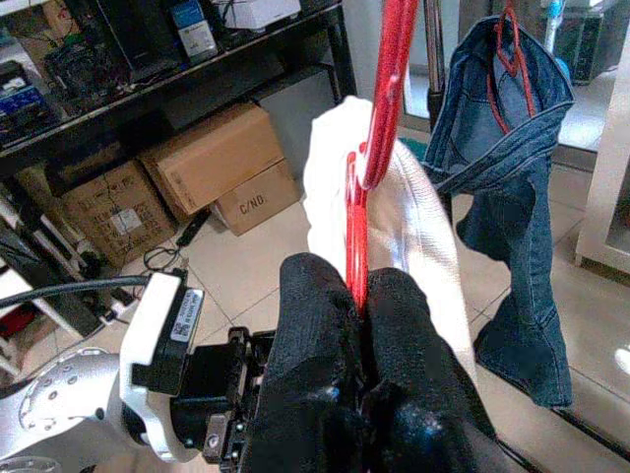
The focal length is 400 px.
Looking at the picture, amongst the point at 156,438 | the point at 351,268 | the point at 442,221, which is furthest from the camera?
the point at 156,438

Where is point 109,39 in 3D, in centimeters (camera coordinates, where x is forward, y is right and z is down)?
(113.6, -59.9, -55.9)

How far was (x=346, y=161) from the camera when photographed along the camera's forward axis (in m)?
0.131

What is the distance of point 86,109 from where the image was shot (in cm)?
123.3

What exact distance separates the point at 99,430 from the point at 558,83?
1.696ft

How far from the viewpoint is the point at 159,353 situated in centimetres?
18.2

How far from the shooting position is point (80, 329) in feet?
4.727

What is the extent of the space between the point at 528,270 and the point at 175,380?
0.384 meters

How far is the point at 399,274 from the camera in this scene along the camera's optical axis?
90 millimetres

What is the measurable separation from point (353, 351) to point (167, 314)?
145 mm

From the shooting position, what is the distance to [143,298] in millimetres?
192

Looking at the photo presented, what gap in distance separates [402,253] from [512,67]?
46.5 cm

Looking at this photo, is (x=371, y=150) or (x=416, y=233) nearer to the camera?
(x=371, y=150)

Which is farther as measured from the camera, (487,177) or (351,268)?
(487,177)

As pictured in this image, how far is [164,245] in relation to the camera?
1.738 metres

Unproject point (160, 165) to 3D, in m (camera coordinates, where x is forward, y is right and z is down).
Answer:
(1.422, -0.561, -0.246)

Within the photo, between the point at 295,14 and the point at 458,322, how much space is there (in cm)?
152.2

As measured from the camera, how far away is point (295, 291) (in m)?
0.078

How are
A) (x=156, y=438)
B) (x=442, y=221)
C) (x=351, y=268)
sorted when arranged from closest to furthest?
(x=351, y=268)
(x=442, y=221)
(x=156, y=438)

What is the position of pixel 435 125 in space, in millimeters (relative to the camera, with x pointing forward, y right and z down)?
(557, 168, -152)

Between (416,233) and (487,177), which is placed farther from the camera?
(487,177)

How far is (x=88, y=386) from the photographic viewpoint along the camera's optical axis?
228 millimetres

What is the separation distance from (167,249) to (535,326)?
1539mm
